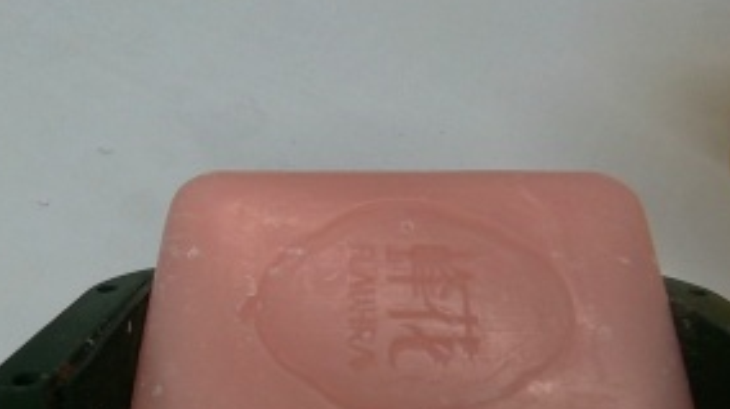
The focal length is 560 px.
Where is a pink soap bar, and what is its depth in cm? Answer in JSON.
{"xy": [412, 363], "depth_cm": 7.1}
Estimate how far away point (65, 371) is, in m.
0.066
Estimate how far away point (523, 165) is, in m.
0.147
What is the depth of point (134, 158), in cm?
15.9
